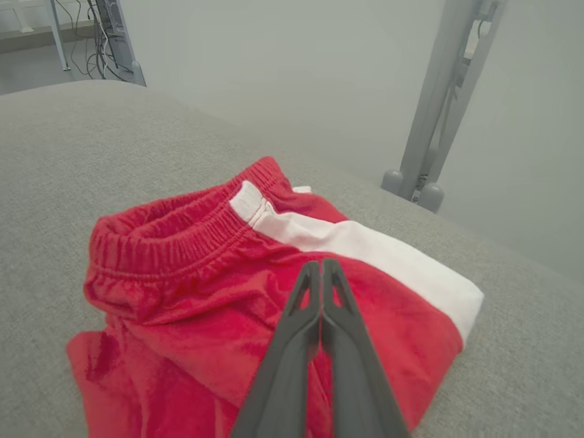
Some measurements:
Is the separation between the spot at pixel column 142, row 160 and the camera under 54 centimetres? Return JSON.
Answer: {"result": true}
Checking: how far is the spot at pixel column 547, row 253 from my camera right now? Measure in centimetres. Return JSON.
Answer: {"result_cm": 42.5}
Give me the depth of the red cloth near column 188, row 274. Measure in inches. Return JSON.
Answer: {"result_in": 5.1}
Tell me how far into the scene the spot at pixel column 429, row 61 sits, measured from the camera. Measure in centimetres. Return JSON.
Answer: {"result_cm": 44.0}
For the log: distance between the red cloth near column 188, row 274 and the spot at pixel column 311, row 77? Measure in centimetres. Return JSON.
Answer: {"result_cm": 56.0}
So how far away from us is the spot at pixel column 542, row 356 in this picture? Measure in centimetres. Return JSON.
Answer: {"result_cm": 14.5}
